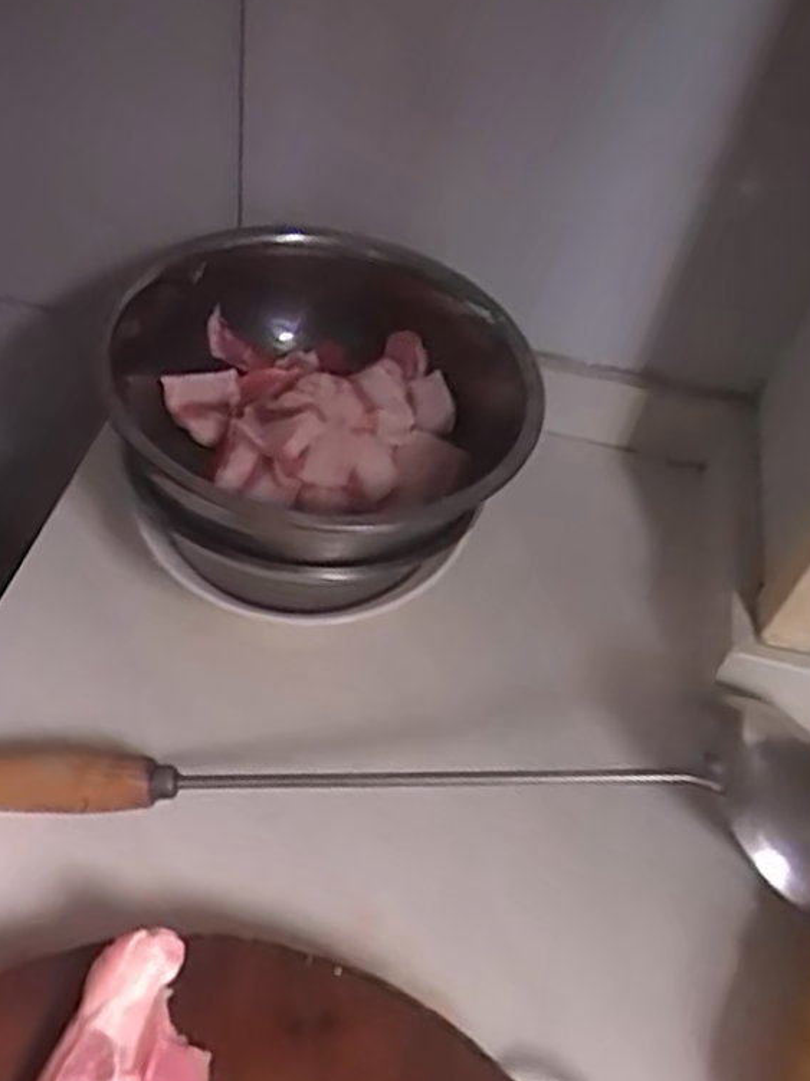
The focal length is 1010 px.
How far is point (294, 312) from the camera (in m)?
0.50
